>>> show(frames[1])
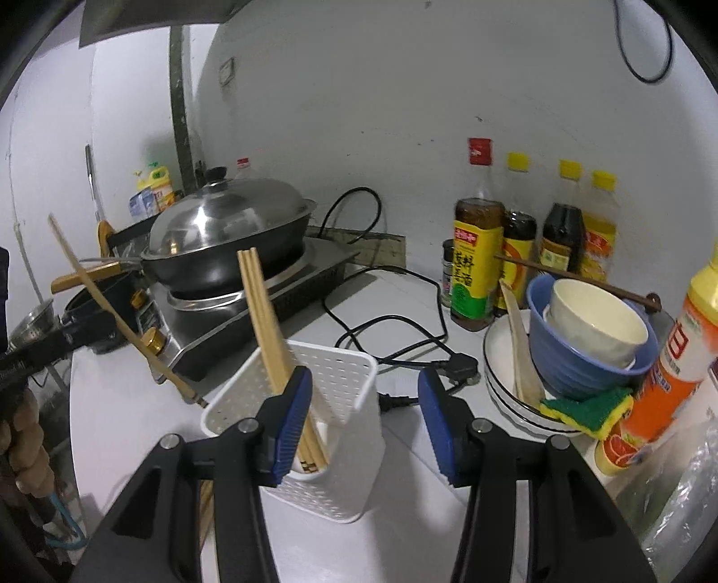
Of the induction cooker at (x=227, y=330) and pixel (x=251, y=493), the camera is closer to pixel (x=251, y=493).
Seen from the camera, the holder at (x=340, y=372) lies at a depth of 0.209 m.
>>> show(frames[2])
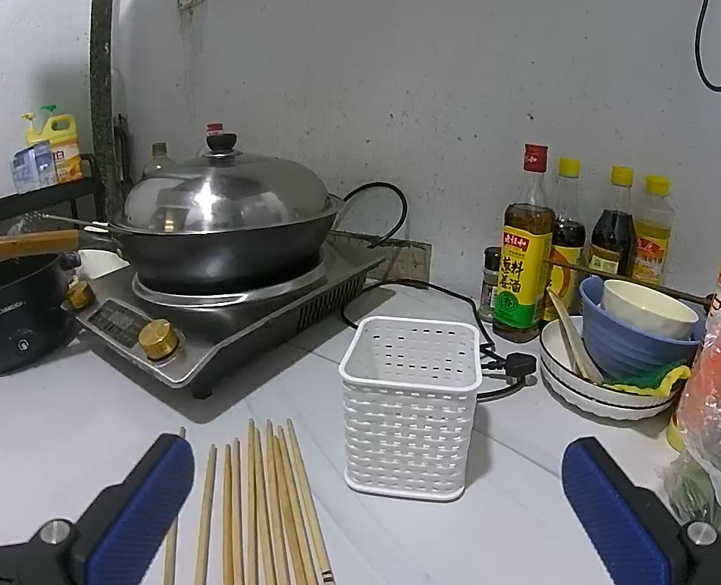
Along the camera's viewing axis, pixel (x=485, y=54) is 0.582 m out.
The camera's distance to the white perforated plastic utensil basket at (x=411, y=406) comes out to 0.297 m.
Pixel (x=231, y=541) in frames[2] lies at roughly 0.287 m from the camera.
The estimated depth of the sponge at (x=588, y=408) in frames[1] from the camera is 0.158 m.
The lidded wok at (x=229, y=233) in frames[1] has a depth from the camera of 0.329 m.
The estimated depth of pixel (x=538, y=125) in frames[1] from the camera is 0.280 m.
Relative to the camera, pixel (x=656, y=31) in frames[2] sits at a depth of 0.434 m.
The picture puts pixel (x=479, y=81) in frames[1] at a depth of 0.295 m.
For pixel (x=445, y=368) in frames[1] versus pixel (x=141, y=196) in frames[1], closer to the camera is pixel (x=445, y=368) in frames[1].
